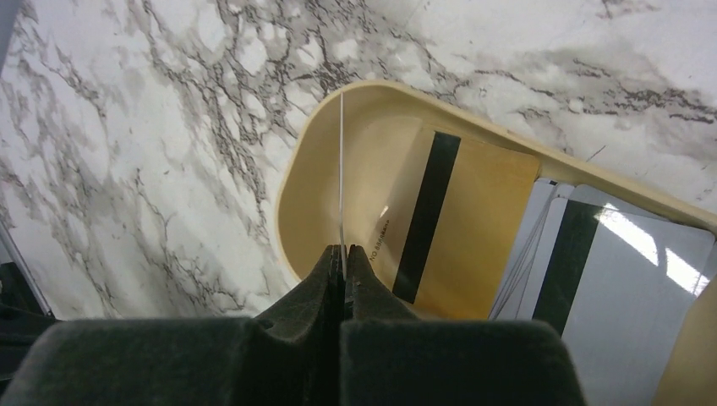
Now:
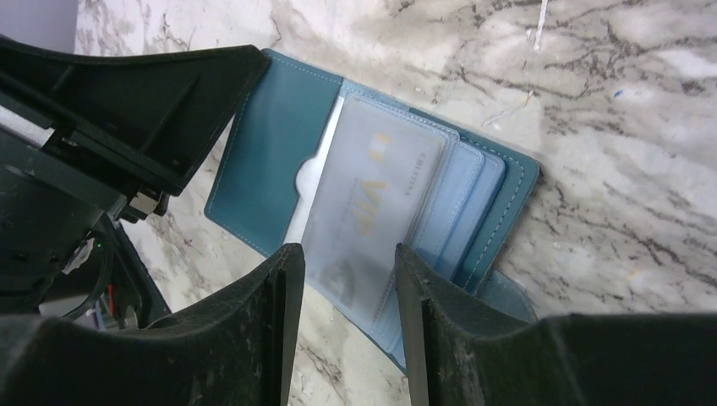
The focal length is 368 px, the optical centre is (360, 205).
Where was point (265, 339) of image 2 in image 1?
on the gripper
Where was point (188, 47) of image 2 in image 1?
[166, 224]
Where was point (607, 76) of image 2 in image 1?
out of view
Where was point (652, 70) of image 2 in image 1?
out of view
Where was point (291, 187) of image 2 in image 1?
out of view
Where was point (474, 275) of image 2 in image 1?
out of view
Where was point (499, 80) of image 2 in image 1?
out of view
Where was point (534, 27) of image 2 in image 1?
out of view
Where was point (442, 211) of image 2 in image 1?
out of view
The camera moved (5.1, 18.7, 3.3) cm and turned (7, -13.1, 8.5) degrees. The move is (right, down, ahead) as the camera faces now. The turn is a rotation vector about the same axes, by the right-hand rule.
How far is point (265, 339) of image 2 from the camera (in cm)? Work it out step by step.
Match in image 1: it moves with the camera, so can't triangulate
Depth by eye ≈ 9.2 cm
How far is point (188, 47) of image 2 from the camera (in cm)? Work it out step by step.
Match in image 1: (166, 224)
Lens distortion: small
Corrected for the turn = (166, 224) rotated by (-7, 13.1, -8.5) degrees = (269, 287)
Parallax in y = 287 - 47 = 240 px
Pixels from centre = 287 - 205 = 82 px
Depth = (focal length · move down - pixels from centre · move ahead) / parallax = (368 · 18.7 - 82 · 3.3) / 240 = (6881.6 - 270.6) / 240 = 6611 / 240 = 27.5 cm
